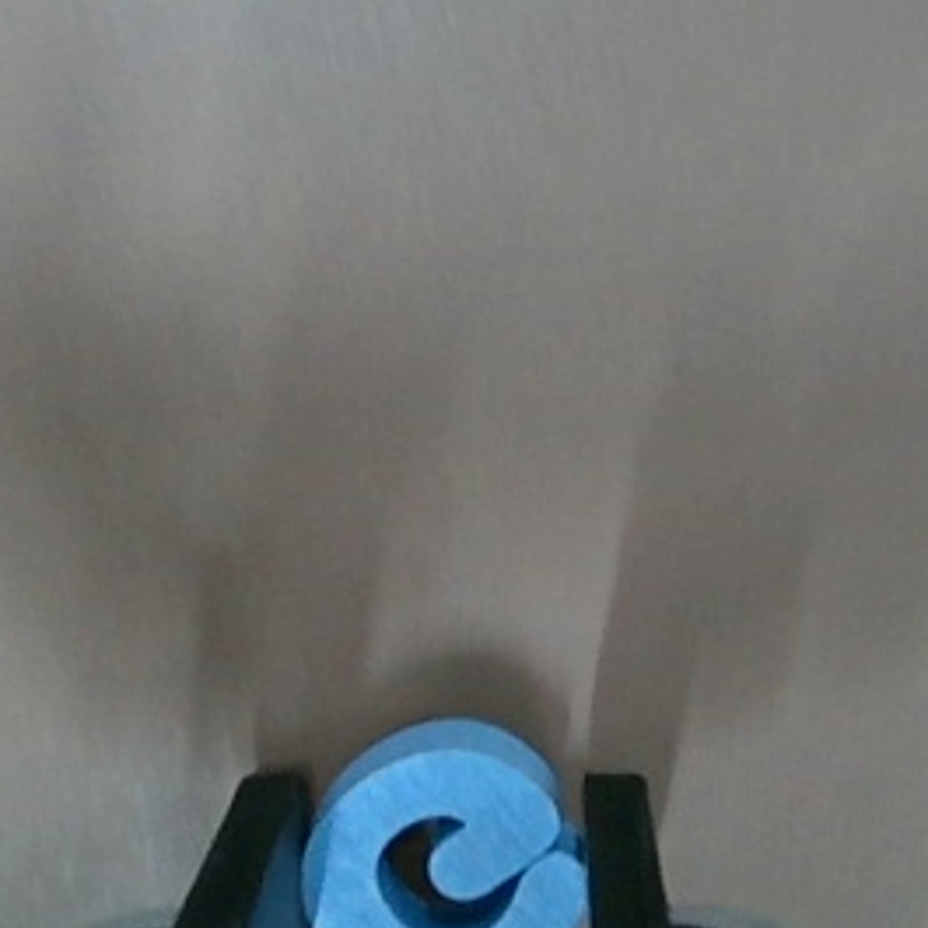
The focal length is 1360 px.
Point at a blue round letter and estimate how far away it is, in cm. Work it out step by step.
Location: (439, 863)
Edges: (305, 914), (568, 826)
Size in pixels = sqrt((568 - 305)^2 + (914 - 826)^2) = 277 px
Actual size ≈ 3.0 cm
Depth = focal length * actual size / size in pixels = 1360 * 3.0 / 277 = 14.7 cm
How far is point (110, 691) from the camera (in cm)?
15.8
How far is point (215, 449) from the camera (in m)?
0.155
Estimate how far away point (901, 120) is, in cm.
15.5
